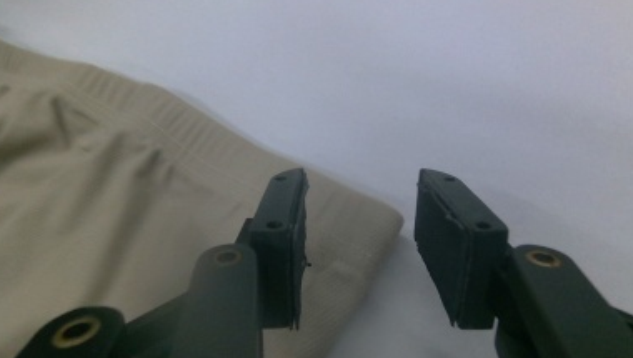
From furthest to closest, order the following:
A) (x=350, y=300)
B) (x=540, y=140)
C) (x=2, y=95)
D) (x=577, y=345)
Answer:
1. (x=2, y=95)
2. (x=540, y=140)
3. (x=350, y=300)
4. (x=577, y=345)

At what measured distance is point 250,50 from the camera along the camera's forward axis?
18.6cm

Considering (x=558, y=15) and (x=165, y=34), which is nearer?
(x=558, y=15)

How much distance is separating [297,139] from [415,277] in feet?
0.239

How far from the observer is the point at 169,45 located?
0.197m

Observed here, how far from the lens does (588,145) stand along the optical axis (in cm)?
13.1

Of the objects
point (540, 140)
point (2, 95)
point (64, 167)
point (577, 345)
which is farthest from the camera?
point (2, 95)

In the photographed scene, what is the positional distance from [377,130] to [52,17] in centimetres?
22.1

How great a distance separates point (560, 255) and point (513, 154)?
3.06 inches

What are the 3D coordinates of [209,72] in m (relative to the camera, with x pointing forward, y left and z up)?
(0.181, 0.053, 0.053)

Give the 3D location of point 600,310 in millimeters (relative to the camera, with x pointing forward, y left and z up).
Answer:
(52, -42, -19)

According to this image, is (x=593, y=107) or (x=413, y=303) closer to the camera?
(x=413, y=303)

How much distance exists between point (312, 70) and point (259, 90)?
27 mm

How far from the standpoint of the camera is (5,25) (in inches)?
9.10

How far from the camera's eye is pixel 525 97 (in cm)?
14.6

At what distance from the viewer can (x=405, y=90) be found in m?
0.157

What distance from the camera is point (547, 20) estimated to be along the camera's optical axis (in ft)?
0.545

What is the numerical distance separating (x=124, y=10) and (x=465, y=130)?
0.210 metres

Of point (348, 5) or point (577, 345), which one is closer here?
point (577, 345)

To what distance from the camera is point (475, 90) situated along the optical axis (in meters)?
0.152

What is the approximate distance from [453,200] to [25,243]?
14.6 cm

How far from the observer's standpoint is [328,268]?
10.0cm

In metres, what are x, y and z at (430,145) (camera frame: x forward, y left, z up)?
(0.141, -0.045, 0.013)
